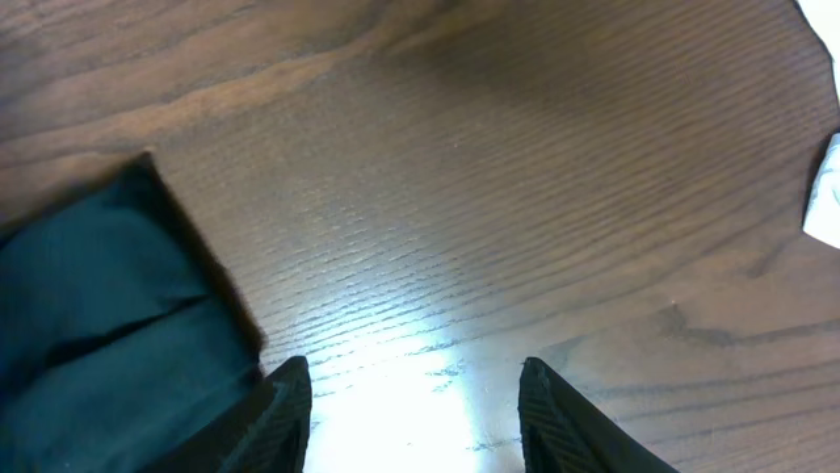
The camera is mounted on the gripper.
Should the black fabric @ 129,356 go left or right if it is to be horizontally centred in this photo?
right
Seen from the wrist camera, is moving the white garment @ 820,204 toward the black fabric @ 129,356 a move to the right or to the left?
left
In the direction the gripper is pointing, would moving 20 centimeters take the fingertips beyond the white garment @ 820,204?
yes
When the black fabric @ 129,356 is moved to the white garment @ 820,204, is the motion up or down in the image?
up
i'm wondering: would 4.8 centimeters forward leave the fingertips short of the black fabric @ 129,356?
yes
